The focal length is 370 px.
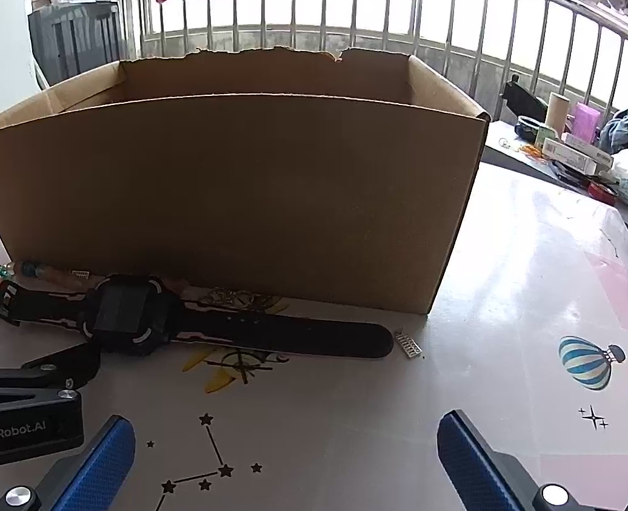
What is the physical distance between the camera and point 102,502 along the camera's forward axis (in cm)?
7.0

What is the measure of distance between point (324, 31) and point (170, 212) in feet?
6.021

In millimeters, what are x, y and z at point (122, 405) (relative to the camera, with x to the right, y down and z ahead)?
(-88, 67, 143)

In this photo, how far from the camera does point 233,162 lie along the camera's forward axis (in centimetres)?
16.0

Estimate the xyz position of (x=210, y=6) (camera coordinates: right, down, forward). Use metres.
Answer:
(-0.506, -1.372, 1.624)

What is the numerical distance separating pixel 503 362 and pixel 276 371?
12.2 cm

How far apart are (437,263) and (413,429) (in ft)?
0.263

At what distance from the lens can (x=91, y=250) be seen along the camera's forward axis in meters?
0.208

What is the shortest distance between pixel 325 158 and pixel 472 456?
0.403 feet

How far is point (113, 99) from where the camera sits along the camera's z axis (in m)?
0.315

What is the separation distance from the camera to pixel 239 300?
0.204 metres

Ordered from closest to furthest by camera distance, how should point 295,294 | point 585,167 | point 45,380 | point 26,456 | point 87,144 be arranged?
point 26,456 → point 45,380 → point 87,144 → point 295,294 → point 585,167

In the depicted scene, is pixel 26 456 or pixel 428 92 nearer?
pixel 26 456

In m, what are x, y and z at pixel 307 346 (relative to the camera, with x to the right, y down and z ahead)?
(-0.003, 0.044, 0.174)

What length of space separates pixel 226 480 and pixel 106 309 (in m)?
0.106

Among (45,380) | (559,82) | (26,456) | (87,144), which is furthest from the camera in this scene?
(559,82)

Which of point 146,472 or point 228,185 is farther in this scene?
point 228,185

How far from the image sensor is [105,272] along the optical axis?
0.220 m

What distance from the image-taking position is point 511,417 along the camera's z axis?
0.149 meters

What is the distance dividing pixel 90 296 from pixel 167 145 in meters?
0.093

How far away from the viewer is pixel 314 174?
15.9cm

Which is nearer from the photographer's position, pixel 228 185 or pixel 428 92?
pixel 228 185

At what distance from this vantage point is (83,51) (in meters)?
1.018
